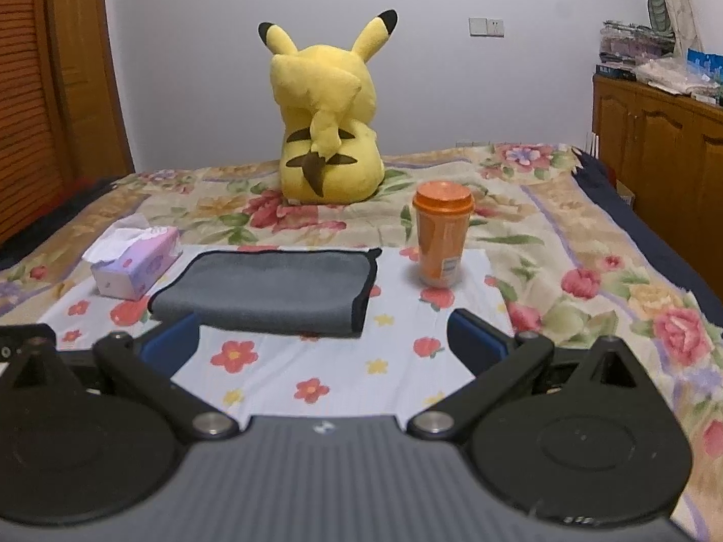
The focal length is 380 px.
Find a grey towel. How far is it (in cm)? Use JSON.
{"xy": [319, 293], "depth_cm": 49.6}
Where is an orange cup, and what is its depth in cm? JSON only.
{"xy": [443, 206], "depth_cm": 45.0}
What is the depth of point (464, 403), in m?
0.06
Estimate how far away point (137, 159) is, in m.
2.04
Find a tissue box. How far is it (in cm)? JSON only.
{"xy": [126, 277], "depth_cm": 51.0}
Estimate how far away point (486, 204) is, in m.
0.77
